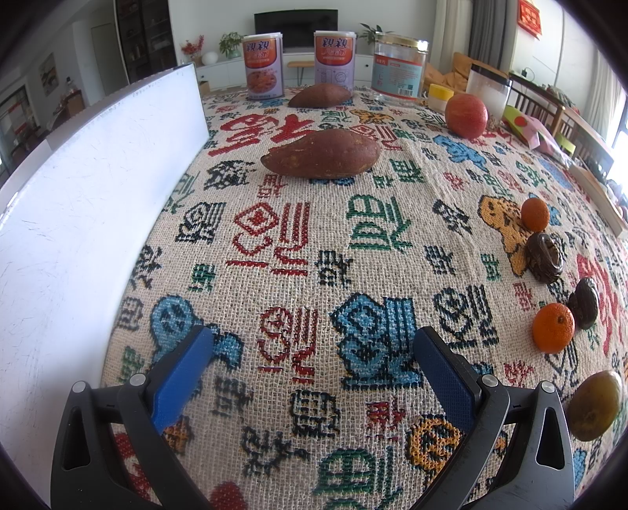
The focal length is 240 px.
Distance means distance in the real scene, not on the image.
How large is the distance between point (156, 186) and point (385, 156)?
0.206 meters

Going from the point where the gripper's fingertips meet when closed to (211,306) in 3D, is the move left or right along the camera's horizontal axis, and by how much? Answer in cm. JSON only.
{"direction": "left", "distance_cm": 5.4}

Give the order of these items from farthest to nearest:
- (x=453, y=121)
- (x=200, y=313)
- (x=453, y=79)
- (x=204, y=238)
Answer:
(x=453, y=79)
(x=453, y=121)
(x=204, y=238)
(x=200, y=313)

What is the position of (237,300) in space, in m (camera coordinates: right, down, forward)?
(-0.039, 0.022, 0.124)

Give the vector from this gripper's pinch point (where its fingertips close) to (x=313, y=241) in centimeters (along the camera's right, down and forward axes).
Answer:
(0.2, -4.6, 1.7)

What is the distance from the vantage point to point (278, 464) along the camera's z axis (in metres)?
0.076

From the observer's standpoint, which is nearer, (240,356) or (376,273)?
(240,356)

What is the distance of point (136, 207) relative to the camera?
0.447 ft

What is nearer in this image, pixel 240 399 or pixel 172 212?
pixel 240 399

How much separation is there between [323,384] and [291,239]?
0.087 m

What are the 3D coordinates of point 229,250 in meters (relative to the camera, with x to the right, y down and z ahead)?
(-0.050, -0.006, 0.144)

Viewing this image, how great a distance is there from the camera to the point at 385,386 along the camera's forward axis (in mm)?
96

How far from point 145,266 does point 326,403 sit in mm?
140

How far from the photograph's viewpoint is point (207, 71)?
6.112ft

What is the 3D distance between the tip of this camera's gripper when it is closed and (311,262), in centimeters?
3.4

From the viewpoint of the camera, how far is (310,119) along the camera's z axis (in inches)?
10.56

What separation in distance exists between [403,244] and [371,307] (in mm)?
51

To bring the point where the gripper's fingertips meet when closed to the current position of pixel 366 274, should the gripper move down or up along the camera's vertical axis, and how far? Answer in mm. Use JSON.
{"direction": "up", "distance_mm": 27}

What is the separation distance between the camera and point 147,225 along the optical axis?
0.498 ft

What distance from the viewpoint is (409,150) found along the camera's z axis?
21.7 centimetres

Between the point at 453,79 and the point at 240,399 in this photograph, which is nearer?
the point at 240,399

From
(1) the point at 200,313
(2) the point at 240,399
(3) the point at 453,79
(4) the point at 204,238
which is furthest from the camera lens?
(3) the point at 453,79

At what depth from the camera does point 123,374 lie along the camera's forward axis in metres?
0.094

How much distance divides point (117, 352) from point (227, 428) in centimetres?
8.1

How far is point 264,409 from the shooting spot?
91 mm

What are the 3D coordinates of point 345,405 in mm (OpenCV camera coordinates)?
(15, 64, 92)

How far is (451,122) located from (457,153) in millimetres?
71
